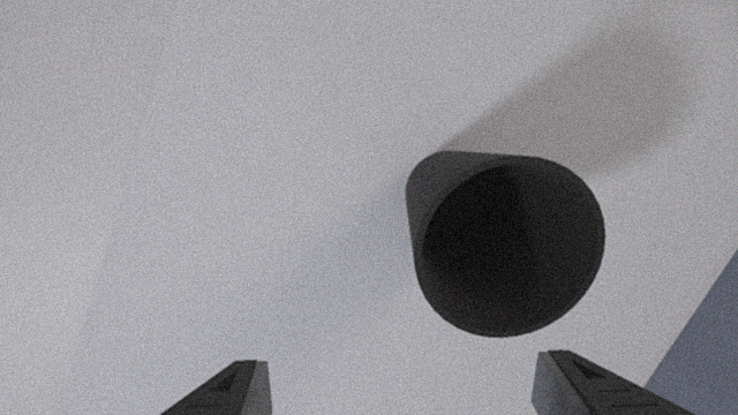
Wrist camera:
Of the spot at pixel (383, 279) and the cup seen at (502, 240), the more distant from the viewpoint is the spot at pixel (383, 279).
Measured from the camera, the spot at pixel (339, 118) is 25 centimeters away.
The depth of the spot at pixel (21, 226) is 26 centimeters.
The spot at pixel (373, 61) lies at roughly 25 centimeters from the camera.
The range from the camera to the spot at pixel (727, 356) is 55 centimeters.
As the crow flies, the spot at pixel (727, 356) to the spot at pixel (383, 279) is 56 centimeters.
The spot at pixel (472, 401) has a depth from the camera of 32 centimeters.
